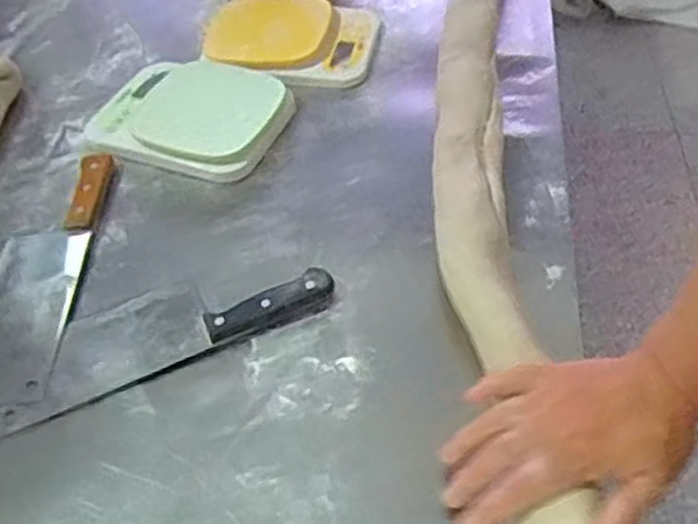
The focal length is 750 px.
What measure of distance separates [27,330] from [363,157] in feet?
1.142

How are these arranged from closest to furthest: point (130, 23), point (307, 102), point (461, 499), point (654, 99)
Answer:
point (461, 499), point (307, 102), point (130, 23), point (654, 99)

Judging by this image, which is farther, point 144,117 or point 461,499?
point 144,117

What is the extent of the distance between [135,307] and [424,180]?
0.960ft

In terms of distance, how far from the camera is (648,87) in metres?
1.994

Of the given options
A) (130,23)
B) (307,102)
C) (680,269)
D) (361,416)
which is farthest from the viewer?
(680,269)

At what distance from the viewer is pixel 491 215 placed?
25.36 inches

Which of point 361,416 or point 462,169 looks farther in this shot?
point 462,169

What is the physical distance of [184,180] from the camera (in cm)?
76.3

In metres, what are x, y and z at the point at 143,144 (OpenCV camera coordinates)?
(-0.212, -0.122, 0.782)

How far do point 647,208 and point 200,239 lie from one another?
51.37 inches

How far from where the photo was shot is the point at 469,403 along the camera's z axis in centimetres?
53.6

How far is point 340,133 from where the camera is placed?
0.792 m

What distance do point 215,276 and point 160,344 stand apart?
0.257 feet

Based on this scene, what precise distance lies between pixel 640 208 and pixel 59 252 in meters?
1.385

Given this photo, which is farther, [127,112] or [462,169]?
[127,112]

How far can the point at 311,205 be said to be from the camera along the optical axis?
0.729 m

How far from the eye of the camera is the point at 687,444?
465mm

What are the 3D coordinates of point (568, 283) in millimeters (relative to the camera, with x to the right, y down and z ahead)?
(191, 19, 646)

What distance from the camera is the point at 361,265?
670mm

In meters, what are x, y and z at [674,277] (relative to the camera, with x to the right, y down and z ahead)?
(0.700, 0.033, 1.582)

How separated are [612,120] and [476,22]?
117.7 centimetres

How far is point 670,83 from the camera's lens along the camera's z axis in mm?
2008
